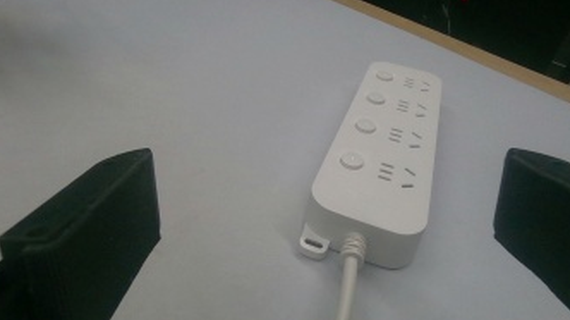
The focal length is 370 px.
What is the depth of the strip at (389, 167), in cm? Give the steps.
Real size ~ 6.5 cm
Endpoints: (327, 155), (431, 176)
Size in pixels = sqrt((431 - 327)**2 + (176 - 155)**2) = 106 px
Depth = focal length * real size / size in pixels = 370 * 6.5 / 106 = 22.7 cm
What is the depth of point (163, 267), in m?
0.197
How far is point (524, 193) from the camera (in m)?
0.079
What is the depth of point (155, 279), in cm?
19.1
